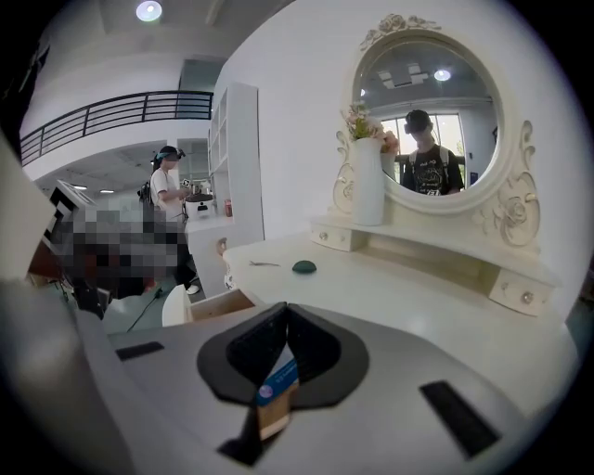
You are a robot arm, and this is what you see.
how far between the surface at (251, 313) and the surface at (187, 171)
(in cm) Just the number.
393.8
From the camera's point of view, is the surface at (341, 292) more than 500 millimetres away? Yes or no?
No.
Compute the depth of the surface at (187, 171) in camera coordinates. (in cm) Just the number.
270.3
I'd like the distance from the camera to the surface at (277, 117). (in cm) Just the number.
72.7
